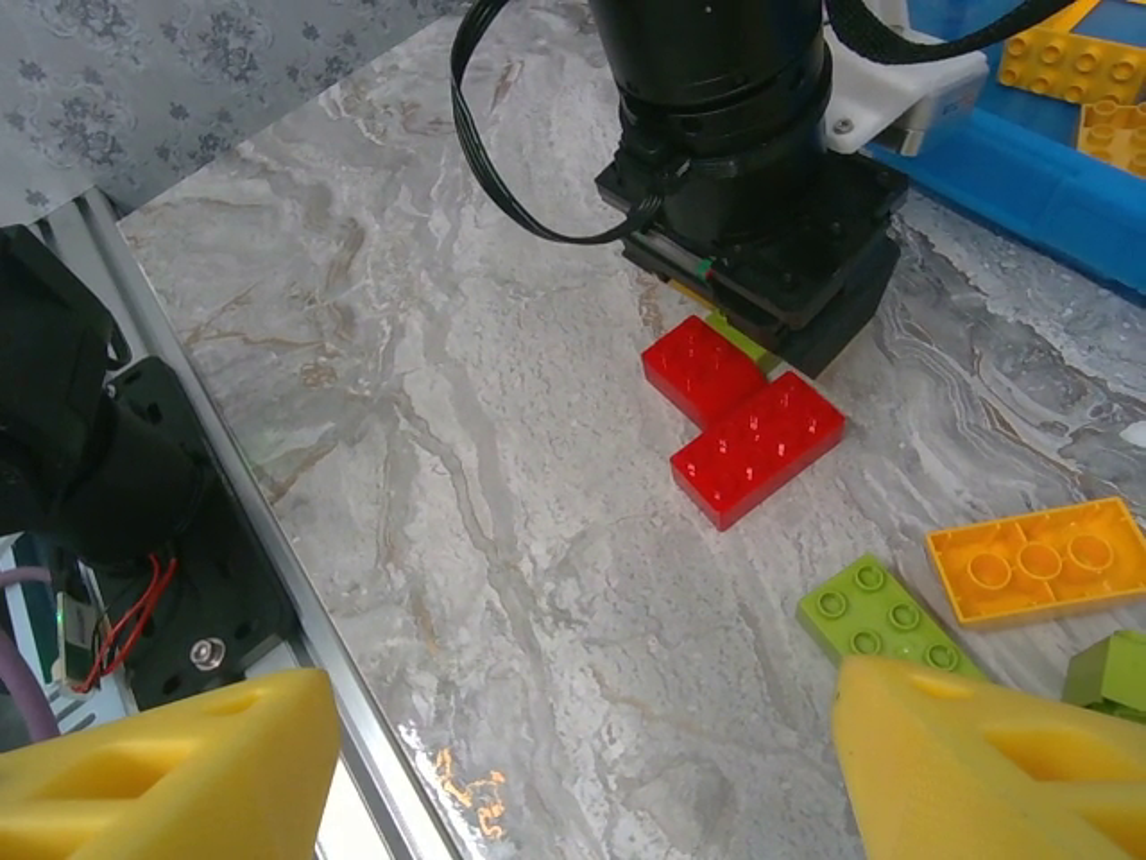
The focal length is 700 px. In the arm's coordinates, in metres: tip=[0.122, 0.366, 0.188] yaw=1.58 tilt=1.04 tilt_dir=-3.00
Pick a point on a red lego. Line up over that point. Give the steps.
Red lego: at (744, 421)
Going straight down, the gripper lands at: (695, 808)
Offset right in the picture: about 0.035 m
Offset up in the picture: about 0.134 m
Picture right, in the arm's axes = (cos(yaw), sin(yaw)) = (cos(1.58), sin(1.58)) = (-0.009, 1.000)
Picture up, in the arm's axes = (-sin(yaw), cos(yaw)) = (-1.000, -0.009)
Move = offset right * picture right + offset up * picture up = 0.035 * (-0.009, 1.000) + 0.134 * (-1.000, -0.009) = (-0.134, 0.034) m
New position = tip + move = (0.122, 0.366) + (-0.134, 0.034) = (-0.012, 0.400) m
Length of the move = sqrt((-0.134)^2 + 0.034^2) = 0.138 m
Already lined up (within 0.02 m)? 0.138 >= 0.02, so no
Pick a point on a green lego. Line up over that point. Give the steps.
Green lego: at (878, 619)
Going straight down, the gripper lands at: (695, 808)
Offset right in the picture: about 0.068 m
Offset up in the picture: about 0.052 m
Picture right, in the arm's axes = (cos(yaw), sin(yaw)) = (cos(1.58), sin(1.58)) = (-0.009, 1.000)
Picture up, in the arm's axes = (-sin(yaw), cos(yaw)) = (-1.000, -0.009)
Move = offset right * picture right + offset up * picture up = 0.068 * (-0.009, 1.000) + 0.052 * (-1.000, -0.009) = (-0.053, 0.068) m
New position = tip + move = (0.122, 0.366) + (-0.053, 0.068) = (0.069, 0.434) m
Length of the move = sqrt((-0.053)^2 + 0.068^2) = 0.086 m
Already lined up (within 0.02 m)? 0.086 >= 0.02, so no
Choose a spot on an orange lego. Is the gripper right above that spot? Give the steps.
Orange lego: at (1041, 559)
Going straight down, the gripper lands at: (695, 808)
Offset right in the picture: about 0.123 m
Offset up in the picture: about 0.067 m
Picture right, in the arm's axes = (cos(yaw), sin(yaw)) = (cos(1.58), sin(1.58)) = (-0.009, 1.000)
Picture up, in the arm's axes = (-sin(yaw), cos(yaw)) = (-1.000, -0.009)
Move = offset right * picture right + offset up * picture up = 0.123 * (-0.009, 1.000) + 0.067 * (-1.000, -0.009) = (-0.068, 0.122) m
New position = tip + move = (0.122, 0.366) + (-0.068, 0.122) = (0.054, 0.488) m
Length of the move = sqrt((-0.068)^2 + 0.122^2) = 0.140 m
Lined up (within 0.02 m)? 0.140 >= 0.02, so no
